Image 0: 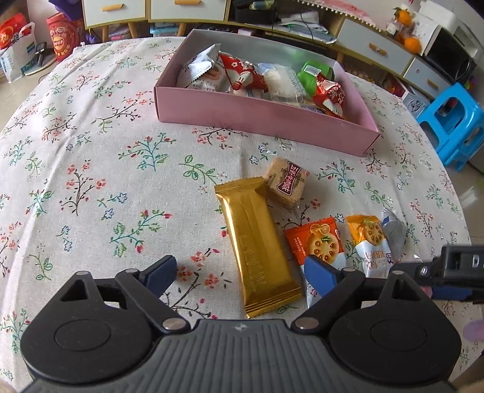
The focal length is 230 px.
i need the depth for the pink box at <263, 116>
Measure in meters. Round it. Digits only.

0.21

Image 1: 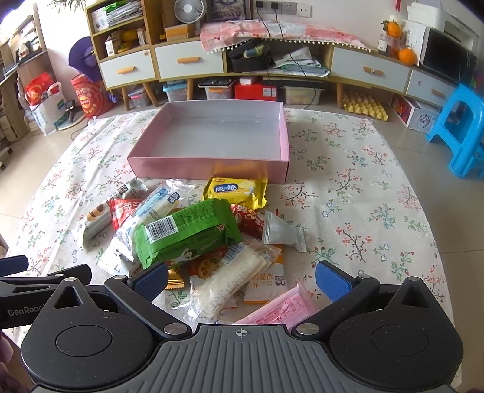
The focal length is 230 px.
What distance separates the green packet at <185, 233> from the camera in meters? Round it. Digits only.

0.21

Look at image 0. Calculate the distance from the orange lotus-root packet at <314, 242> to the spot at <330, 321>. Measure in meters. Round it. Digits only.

0.12

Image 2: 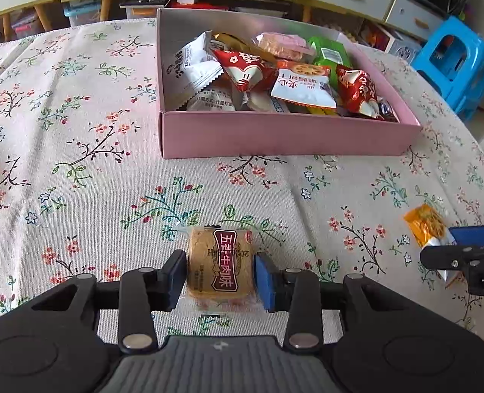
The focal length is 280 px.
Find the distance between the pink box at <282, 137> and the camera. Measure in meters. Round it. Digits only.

0.21

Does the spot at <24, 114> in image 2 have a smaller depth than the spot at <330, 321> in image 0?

no

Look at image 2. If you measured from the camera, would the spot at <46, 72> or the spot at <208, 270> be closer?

spot at <208, 270>

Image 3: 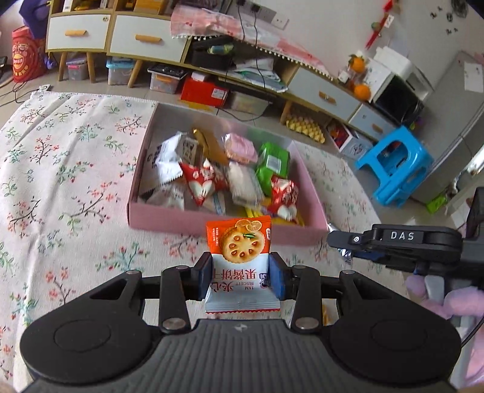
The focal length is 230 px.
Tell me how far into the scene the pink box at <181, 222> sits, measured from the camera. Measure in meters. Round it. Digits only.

0.22

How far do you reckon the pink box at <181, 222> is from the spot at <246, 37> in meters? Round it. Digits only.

0.96

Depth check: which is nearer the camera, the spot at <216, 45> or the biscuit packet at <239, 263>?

biscuit packet at <239, 263>

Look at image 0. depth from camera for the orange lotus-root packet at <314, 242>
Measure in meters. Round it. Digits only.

0.17

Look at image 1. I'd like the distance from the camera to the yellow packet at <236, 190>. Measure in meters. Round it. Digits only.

0.30

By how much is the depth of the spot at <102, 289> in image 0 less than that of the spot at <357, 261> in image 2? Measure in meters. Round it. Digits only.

0.11

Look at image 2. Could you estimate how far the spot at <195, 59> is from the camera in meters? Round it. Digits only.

0.21

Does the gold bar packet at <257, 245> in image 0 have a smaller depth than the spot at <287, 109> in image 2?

yes

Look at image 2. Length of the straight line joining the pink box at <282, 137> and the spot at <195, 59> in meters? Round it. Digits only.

0.10

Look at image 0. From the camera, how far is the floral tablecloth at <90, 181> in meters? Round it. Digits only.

0.17

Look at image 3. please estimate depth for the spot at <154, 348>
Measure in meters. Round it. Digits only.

0.05

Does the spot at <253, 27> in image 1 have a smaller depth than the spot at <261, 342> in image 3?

no

